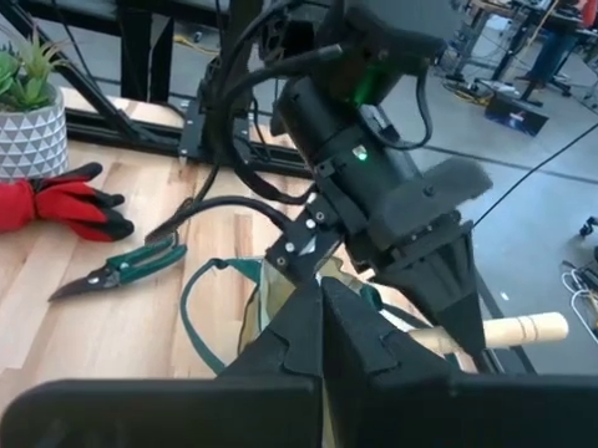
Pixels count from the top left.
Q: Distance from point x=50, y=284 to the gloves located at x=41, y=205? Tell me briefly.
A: Roughly 10.2 centimeters in a straight line.
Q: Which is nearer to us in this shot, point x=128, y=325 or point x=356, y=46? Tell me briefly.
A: point x=356, y=46
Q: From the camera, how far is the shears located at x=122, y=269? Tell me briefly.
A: Close to 47.5 centimeters.
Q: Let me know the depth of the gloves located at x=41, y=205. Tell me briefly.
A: Roughly 48.1 centimeters from the viewpoint.
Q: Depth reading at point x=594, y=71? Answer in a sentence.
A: It's roughly 547.8 centimeters from the lens.
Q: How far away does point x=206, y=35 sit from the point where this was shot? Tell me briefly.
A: 378.5 centimeters from the camera.
